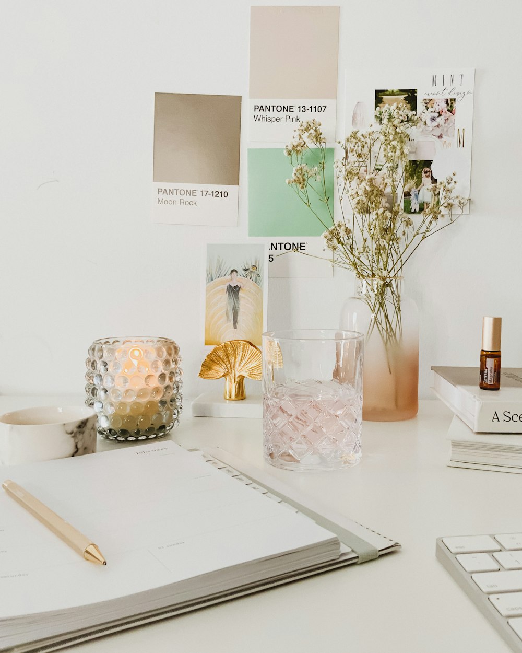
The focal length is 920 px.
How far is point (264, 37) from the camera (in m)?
1.012
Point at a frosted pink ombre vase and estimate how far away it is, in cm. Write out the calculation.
Pixel: (386, 347)
Edge pixels: (376, 278), (396, 420)
Apparent size = √((396 − 376)² + (420 − 278)²) = 143 px
True size ≈ 14.5 cm
Depth = focal length × true size ÷ apparent size = 920 × 14.5 ÷ 143 = 93.3 cm
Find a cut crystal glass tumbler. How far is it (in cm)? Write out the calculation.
Pixel: (312, 398)
Edge pixels: (311, 470), (312, 329)
Apparent size = √((312 − 311)² + (470 − 329)²) = 141 px
True size ≈ 12.1 cm
Depth = focal length × true size ÷ apparent size = 920 × 12.1 ÷ 141 = 79.0 cm
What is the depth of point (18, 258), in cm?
104.4
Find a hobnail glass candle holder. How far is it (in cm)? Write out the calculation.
Pixel: (135, 386)
Edge pixels: (126, 338), (143, 439)
Apparent size = √((143 − 126)² + (439 − 338)²) = 102 px
True size ≈ 9.6 cm
Depth = focal length × true size ÷ apparent size = 920 × 9.6 ÷ 102 = 86.6 cm
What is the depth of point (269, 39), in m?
1.012
